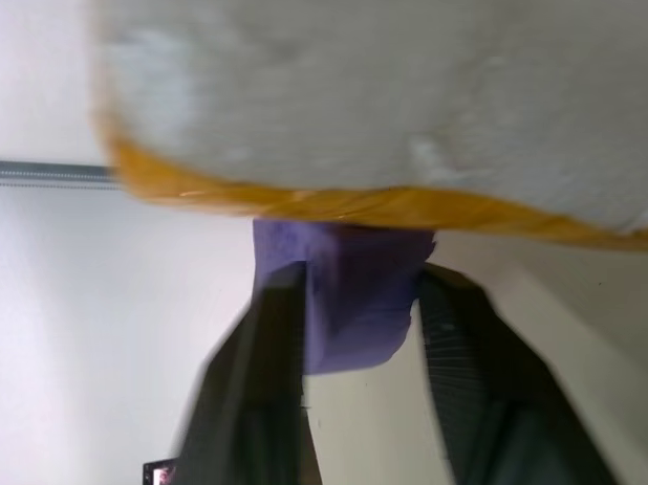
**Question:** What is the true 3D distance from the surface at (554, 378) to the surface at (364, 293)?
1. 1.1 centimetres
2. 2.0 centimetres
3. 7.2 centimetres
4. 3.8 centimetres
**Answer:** 4.

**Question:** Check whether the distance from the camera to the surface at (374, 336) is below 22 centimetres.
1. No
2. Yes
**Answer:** 2.

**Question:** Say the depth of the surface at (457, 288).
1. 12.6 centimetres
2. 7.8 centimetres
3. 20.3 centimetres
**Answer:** 2.

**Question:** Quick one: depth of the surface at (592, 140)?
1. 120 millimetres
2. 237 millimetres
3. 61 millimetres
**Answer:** 3.

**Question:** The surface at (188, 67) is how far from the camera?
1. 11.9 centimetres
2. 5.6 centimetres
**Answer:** 2.

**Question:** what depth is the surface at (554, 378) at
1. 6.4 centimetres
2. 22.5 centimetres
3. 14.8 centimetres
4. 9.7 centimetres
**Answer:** 1.

